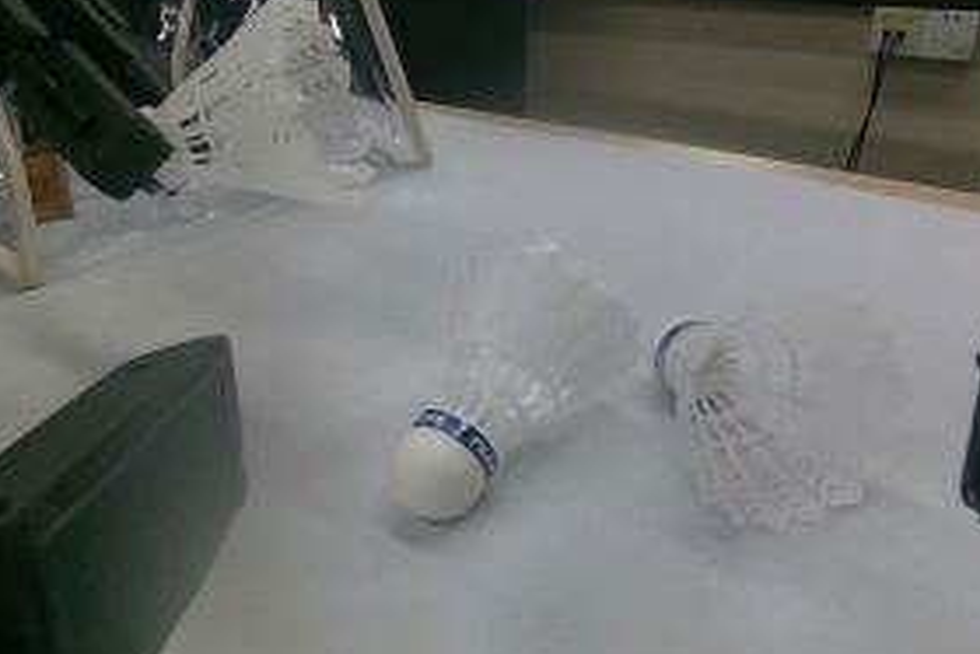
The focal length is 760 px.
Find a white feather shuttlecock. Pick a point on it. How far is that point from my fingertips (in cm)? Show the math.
Where the fingertips would meet: at (594, 355), depth ~ 11.2 cm
White feather shuttlecock: at (264, 99), depth ~ 21.0 cm
Forward = object depth - fingertip depth = 21.0 - 11.2 = 9.8 cm
Right of the fingertips ~ -8.4 cm
Down from the fingertips ~ -6.5 cm
Total distance = sqrt(forward**2 + right**2 + down**2) = sqrt(9.8**2 + (-8.4)**2 + (-6.5)**2) = 14.5 cm
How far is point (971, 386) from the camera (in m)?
0.258
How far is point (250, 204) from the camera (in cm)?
43.1
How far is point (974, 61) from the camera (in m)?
1.158
